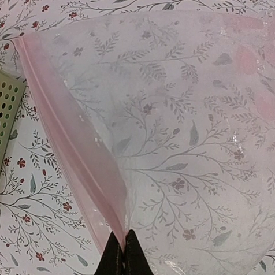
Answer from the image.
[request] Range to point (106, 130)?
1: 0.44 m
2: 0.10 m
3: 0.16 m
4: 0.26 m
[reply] 4
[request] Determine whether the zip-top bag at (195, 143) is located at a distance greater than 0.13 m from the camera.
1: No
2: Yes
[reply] 2
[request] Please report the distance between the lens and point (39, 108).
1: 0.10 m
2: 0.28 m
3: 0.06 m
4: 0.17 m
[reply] 2
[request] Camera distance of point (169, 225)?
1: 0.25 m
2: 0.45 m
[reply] 1
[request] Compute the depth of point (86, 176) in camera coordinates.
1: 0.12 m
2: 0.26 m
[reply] 2
